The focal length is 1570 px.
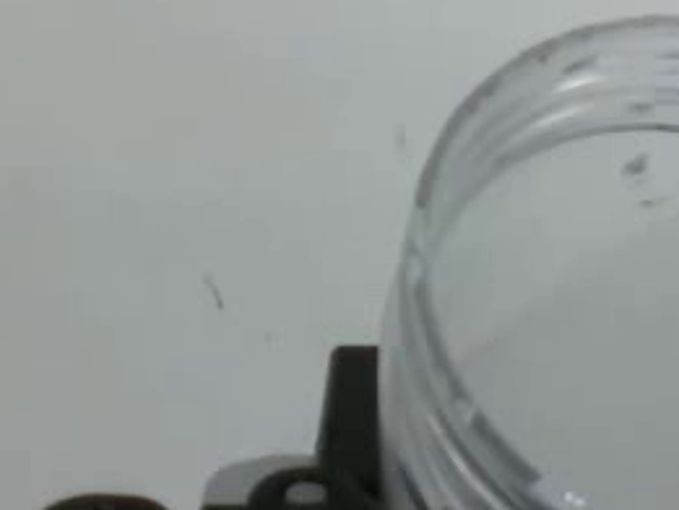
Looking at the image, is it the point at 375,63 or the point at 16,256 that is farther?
the point at 375,63

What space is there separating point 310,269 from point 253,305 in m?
0.018

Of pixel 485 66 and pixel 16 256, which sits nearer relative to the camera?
pixel 16 256

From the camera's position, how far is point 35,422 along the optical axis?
349 millimetres

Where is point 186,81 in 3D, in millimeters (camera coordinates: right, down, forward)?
(-41, -46, 416)

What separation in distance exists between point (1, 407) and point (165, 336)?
0.131 feet

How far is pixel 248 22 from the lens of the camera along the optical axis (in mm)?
432

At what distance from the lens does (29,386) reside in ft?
1.165

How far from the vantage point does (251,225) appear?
1.272 feet

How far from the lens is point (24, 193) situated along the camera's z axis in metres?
0.389

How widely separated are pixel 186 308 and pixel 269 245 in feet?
0.090

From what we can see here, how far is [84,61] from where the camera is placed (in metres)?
0.418

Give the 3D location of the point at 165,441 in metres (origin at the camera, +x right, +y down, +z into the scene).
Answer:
(-0.038, 0.041, 0.348)

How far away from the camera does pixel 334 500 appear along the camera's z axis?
14.4 cm

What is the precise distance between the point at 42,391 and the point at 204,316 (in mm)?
41

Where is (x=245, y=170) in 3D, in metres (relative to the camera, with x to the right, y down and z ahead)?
(-0.024, -0.021, 0.398)

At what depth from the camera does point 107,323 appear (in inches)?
14.44

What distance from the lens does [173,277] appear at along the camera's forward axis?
376mm

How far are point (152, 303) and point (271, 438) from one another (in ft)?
0.152

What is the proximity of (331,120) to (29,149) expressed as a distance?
0.077 m
